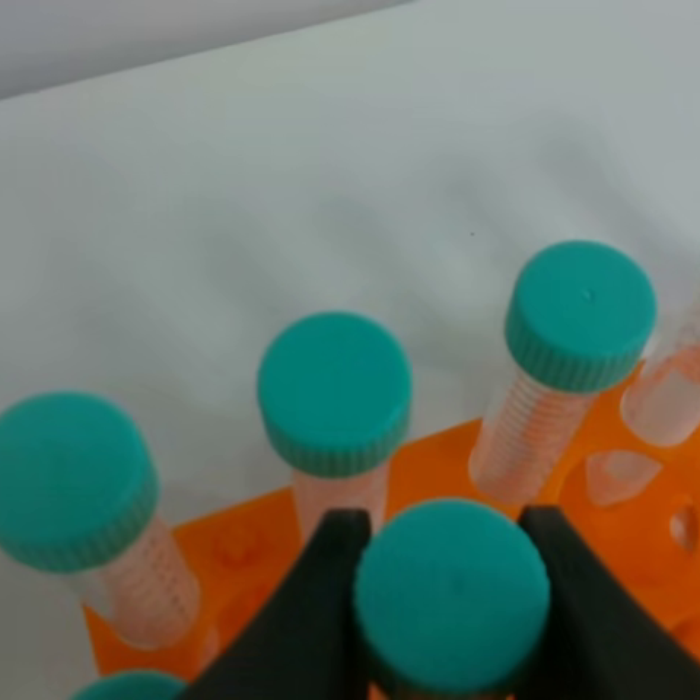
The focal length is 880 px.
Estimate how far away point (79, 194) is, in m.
0.273
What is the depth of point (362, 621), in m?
0.091
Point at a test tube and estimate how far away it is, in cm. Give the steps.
Position in the image: (449, 589)
Edge pixels: (352, 599), (550, 599)
Span in the image = 550 - 352 = 198 px
True span ≈ 2.1 cm
Distance from the camera = focal length × true span / span in the image = 880 × 2.1 / 198 = 9.3 cm
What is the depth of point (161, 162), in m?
0.283
